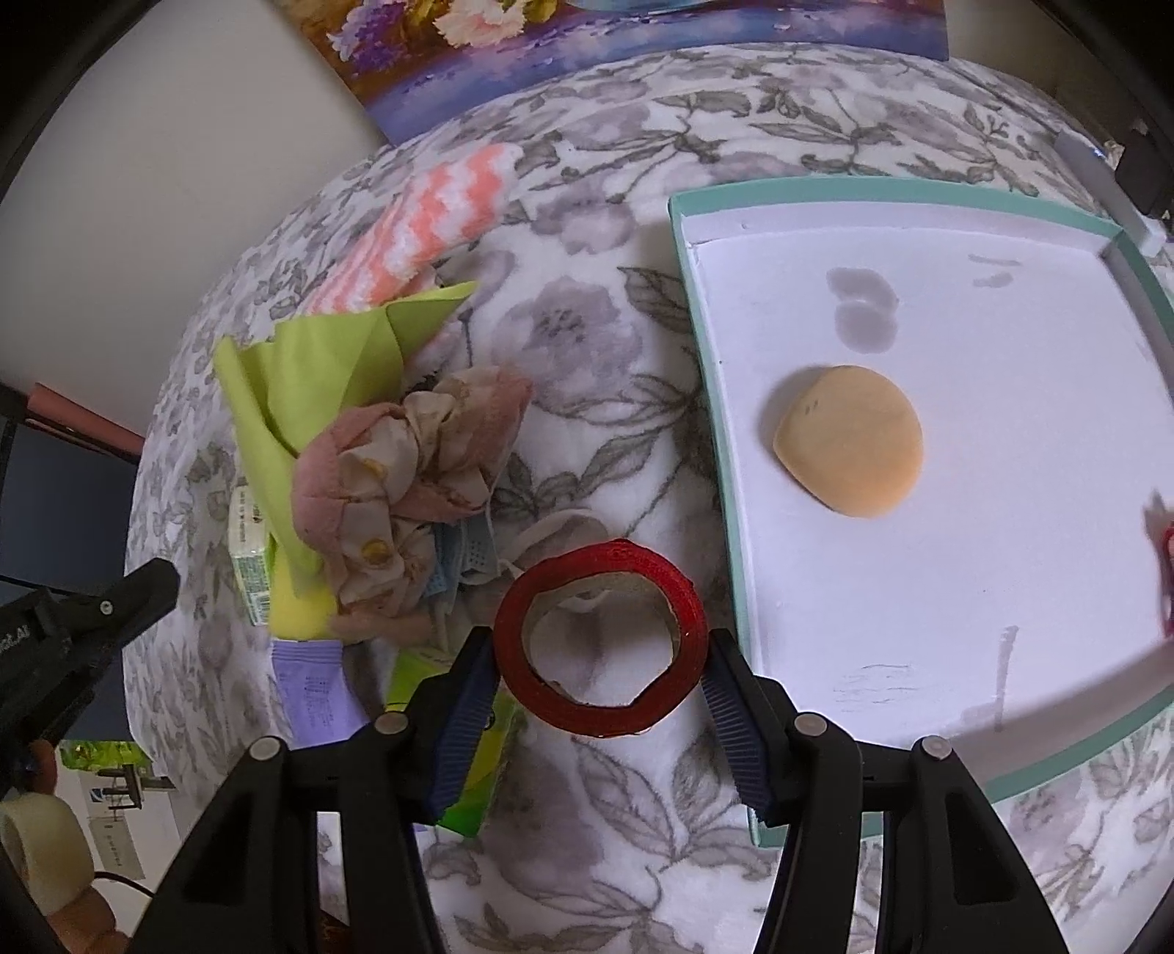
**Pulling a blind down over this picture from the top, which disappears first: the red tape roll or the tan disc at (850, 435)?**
the tan disc

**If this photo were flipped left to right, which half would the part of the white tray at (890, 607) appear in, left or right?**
left

